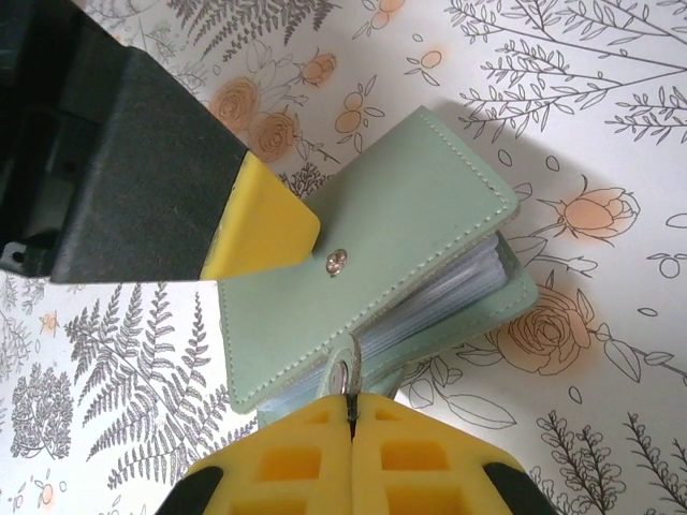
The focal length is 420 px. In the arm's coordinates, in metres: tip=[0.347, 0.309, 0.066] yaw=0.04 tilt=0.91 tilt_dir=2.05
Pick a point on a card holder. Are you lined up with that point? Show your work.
Card holder: at (415, 206)
Spot straight below the gripper: (424, 414)
Offset right in the picture ≈ 0.013 m, ignoring height (the point only appears left of the landing spot because of the viewpoint)
Offset up in the picture ≈ 0.056 m
Picture right, in the arm's axes = (cos(yaw), sin(yaw)) = (cos(0.04), sin(0.04)) = (0.999, 0.040)
Picture up, in the arm's axes = (-sin(yaw), cos(yaw)) = (-0.040, 0.999)
Move = offset right * picture right + offset up * picture up = 0.013 * (0.999, 0.040) + 0.056 * (-0.040, 0.999) = (0.011, 0.056) m
New position = tip + move = (0.347, 0.309) + (0.011, 0.056) = (0.358, 0.365) m
Distance to move = sqrt(0.011^2 + 0.056^2) = 0.057 m
Lined up (within 0.02 m)? 0.057 >= 0.02, so no
